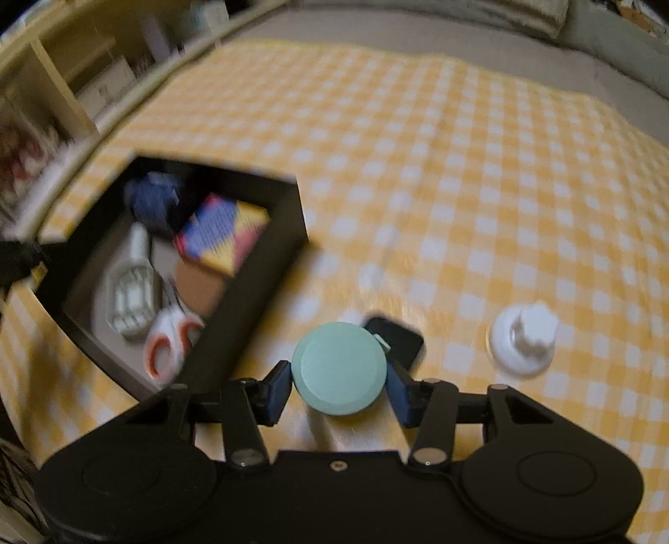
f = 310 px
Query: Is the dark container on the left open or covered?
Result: Open
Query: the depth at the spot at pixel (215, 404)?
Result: About 8.6 cm.
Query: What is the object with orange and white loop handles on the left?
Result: A pair of scissors
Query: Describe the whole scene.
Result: A black gripper reaches over a yellow and white checked cloth, with a round mint-green object between its fingers. To the left is an open black box holding scissors, a patterned colourful item and other small things, while a small black object and a white knobbed object lie on the cloth. Wooden shelving is at the upper left, and grey cushioned furniture is at the back.
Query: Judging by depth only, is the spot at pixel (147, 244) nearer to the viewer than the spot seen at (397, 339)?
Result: no
